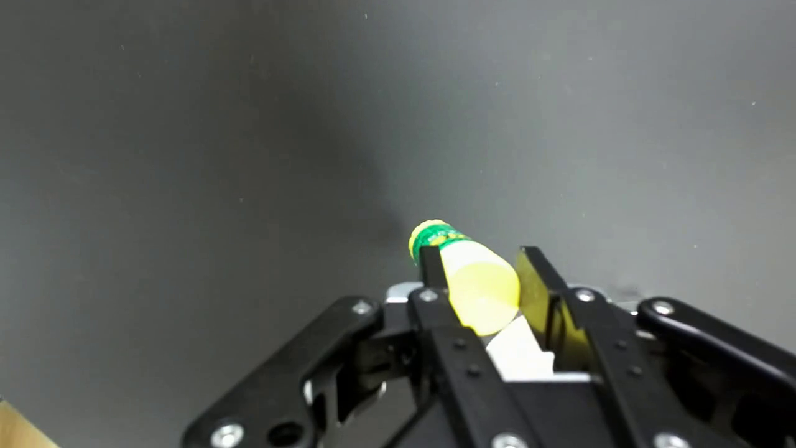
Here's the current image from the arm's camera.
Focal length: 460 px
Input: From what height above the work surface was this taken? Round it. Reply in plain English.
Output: The camera is 32 cm above the work surface.
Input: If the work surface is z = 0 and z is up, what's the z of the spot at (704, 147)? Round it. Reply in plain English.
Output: Relative to the work surface, the height of the spot at (704, 147) is 0 cm.
